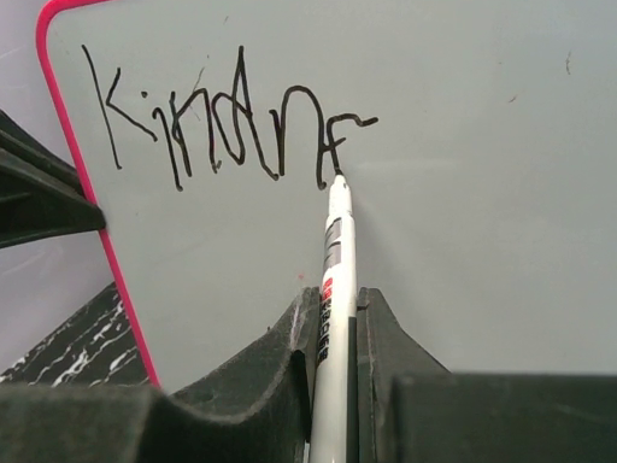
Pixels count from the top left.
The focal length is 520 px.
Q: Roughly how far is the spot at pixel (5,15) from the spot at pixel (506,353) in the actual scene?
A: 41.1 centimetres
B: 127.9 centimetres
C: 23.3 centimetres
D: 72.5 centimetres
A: D: 72.5 centimetres
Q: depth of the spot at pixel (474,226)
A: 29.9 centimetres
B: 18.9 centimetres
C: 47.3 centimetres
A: B: 18.9 centimetres
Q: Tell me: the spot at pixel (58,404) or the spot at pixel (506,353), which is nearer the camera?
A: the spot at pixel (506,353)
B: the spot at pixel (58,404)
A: B: the spot at pixel (58,404)
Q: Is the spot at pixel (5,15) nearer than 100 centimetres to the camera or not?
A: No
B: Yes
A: B: Yes
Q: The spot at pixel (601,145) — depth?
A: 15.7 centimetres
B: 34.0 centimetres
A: A: 15.7 centimetres
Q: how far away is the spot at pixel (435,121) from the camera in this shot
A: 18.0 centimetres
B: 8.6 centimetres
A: A: 18.0 centimetres
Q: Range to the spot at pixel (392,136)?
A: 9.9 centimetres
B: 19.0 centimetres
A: B: 19.0 centimetres
